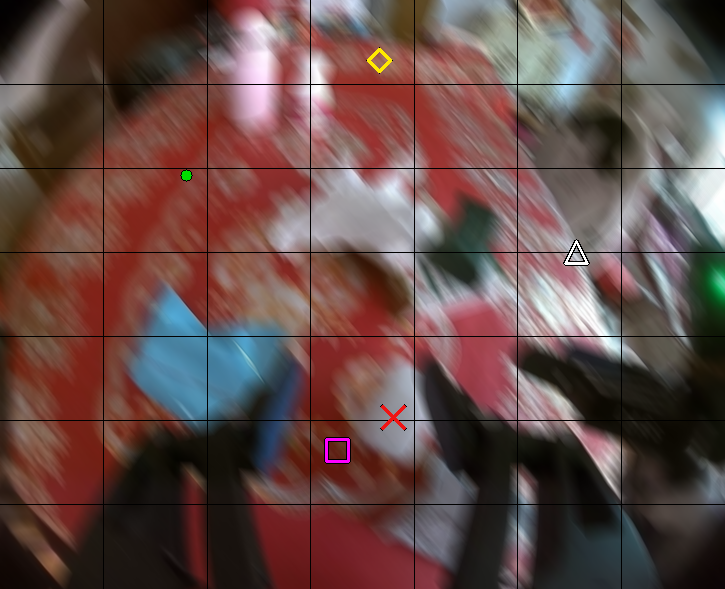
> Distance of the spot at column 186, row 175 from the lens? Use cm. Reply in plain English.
In this image, the depth of the spot at column 186, row 175 is roughly 26.0 cm.
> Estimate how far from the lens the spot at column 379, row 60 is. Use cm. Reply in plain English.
The distance from the camera to the spot at column 379, row 60 comes out to 54.4 cm.
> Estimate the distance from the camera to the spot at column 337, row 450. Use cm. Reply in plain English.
The spot at column 337, row 450 has a depth from the camera of 16.5 cm.
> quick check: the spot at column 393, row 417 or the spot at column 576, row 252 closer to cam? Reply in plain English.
Between the spot at column 576, row 252 and the spot at column 393, row 417, the nearer to the camera turns out to be the spot at column 393, row 417.
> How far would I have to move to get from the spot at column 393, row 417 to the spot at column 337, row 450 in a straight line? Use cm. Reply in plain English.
The Euclidean distance from the spot at column 393, row 417 to the spot at column 337, row 450 measures 4.7 cm.
